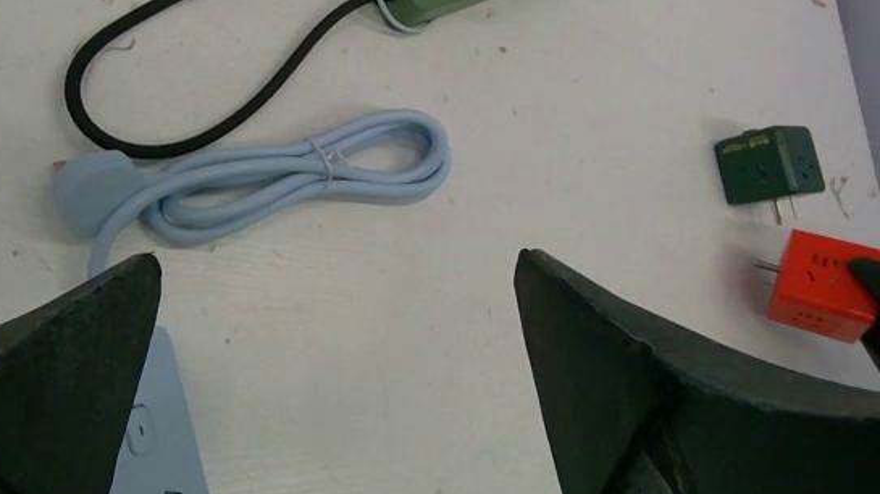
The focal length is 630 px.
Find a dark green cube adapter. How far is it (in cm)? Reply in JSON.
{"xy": [767, 165], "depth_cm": 50.6}
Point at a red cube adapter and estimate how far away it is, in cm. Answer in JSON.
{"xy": [817, 296], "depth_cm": 48.0}
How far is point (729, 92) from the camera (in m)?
0.579
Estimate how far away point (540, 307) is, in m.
0.128
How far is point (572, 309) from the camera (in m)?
0.109
